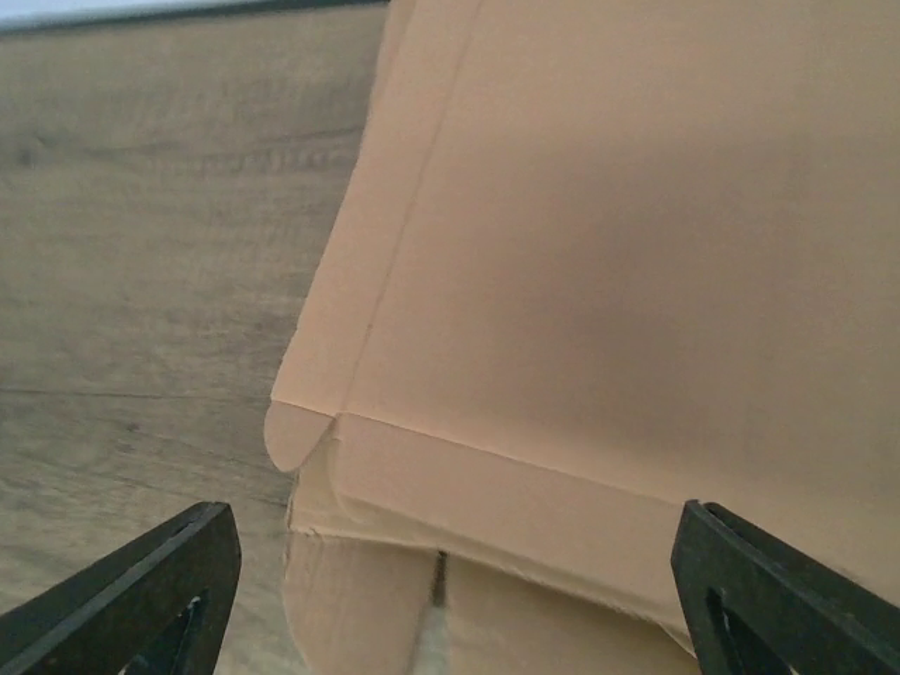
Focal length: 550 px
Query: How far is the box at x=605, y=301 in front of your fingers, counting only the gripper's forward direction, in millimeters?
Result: roughly 101 mm
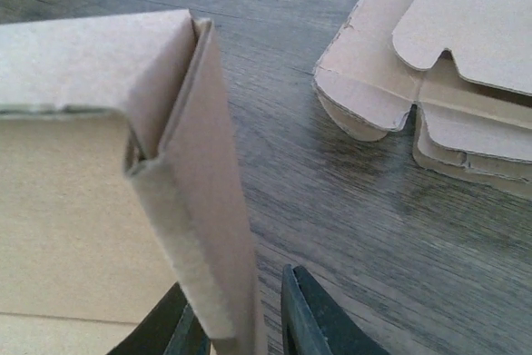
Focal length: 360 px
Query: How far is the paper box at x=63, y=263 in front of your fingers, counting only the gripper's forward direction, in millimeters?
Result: roughly 24 mm
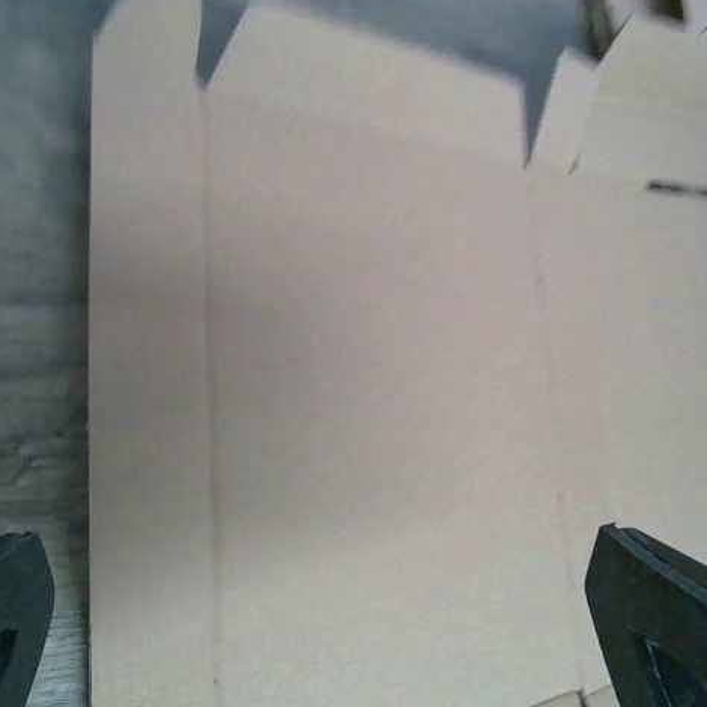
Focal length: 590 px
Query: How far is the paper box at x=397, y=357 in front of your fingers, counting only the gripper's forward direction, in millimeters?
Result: roughly 107 mm
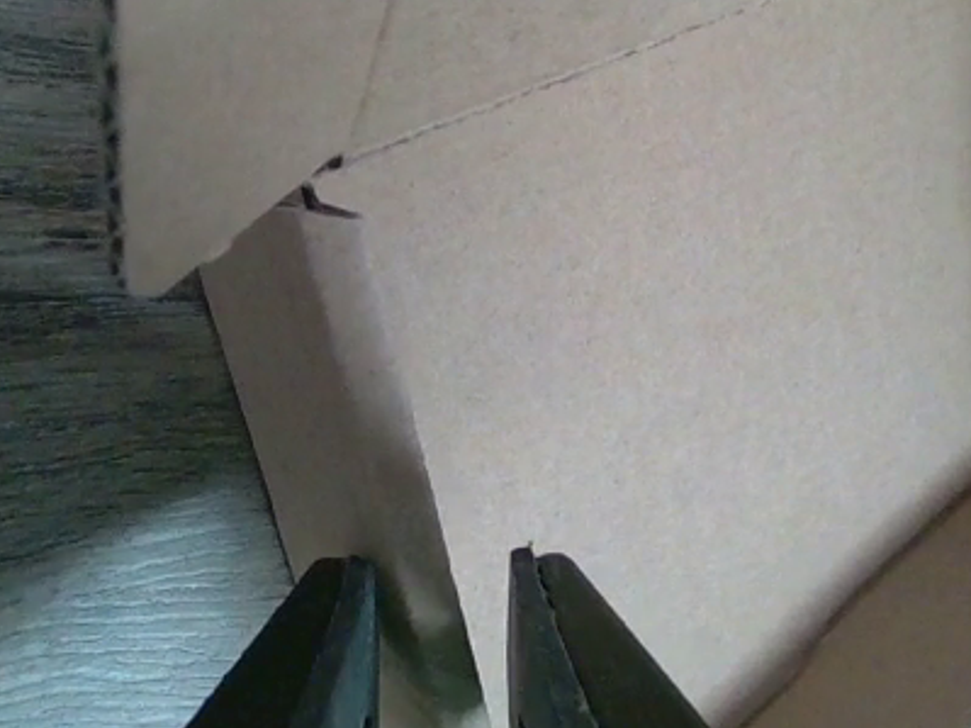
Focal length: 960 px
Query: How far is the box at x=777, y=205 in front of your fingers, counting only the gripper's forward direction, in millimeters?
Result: roughly 76 mm
